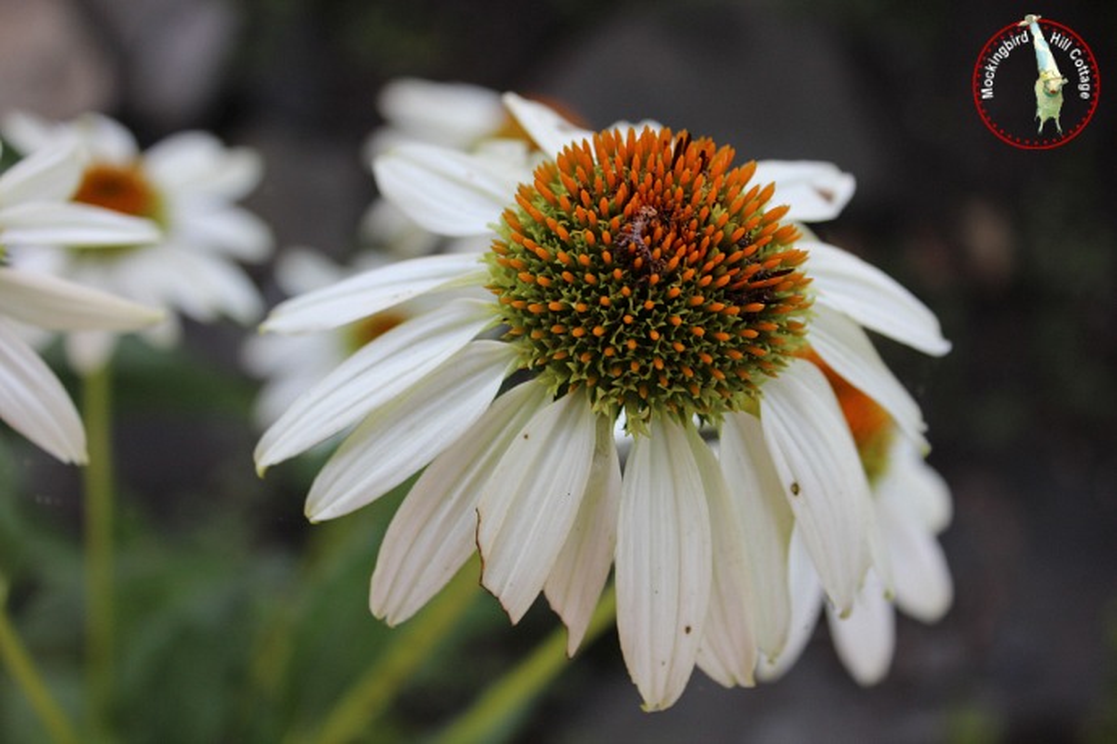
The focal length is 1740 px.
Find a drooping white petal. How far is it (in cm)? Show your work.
Pixel: (661, 563)
Edge pixels: (661, 709), (664, 421)
Size in pixels = sqrt((664 - 661)**2 + (709 - 421)**2) = 288 px
Real size ~ 2.9 cm
Distance from the camera = focal length * real size / size in pixels = 1740 * 2.9 / 288 = 17.5 cm
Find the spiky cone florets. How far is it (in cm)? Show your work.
Pixel: (651, 277)
Edge pixels: (505, 215), (800, 338)
Size in pixels = sqrt((800 - 505)**2 + (338 - 215)**2) = 320 px
Real size ~ 3.3 cm
Distance from the camera = focal length * real size / size in pixels = 1740 * 3.3 / 320 = 17.9 cm
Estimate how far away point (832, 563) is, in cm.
17.9
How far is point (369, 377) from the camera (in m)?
0.176
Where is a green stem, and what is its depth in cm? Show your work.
Pixel: (99, 544)
Edge pixels: (99, 369), (99, 728)
Size in pixels = 728 - 369 = 359 px
Real size ~ 5.5 cm
Distance from the camera = focal length * real size / size in pixels = 1740 * 5.5 / 359 = 26.7 cm
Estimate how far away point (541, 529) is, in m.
0.173
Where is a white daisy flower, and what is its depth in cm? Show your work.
Pixel: (596, 353)
Edge pixels: (276, 309), (921, 431)
Size in pixels = sqrt((921 - 276)**2 + (431 - 309)**2) = 656 px
Real size ~ 6.8 cm
Distance from the camera = focal length * real size / size in pixels = 1740 * 6.8 / 656 = 18.0 cm
